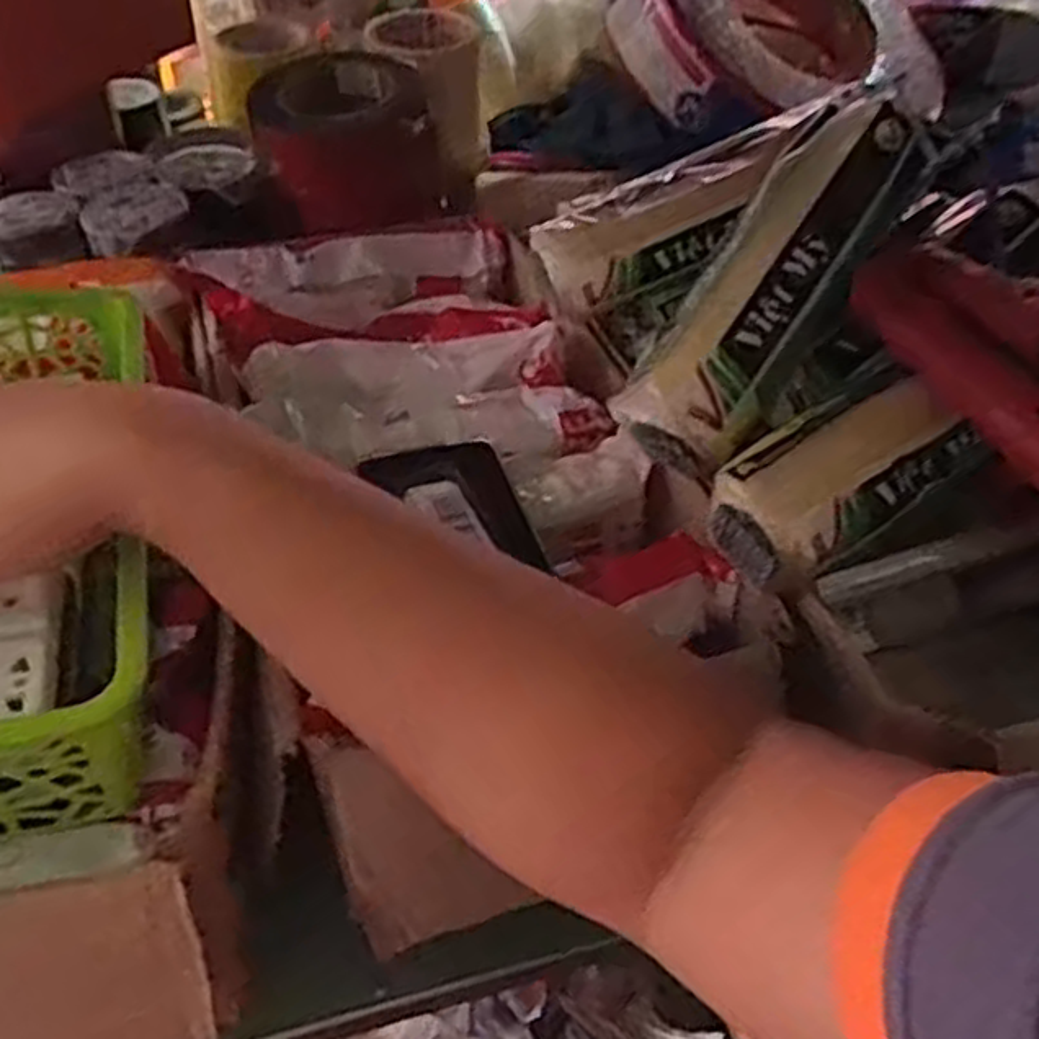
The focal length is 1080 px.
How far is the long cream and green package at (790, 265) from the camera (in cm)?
53.5
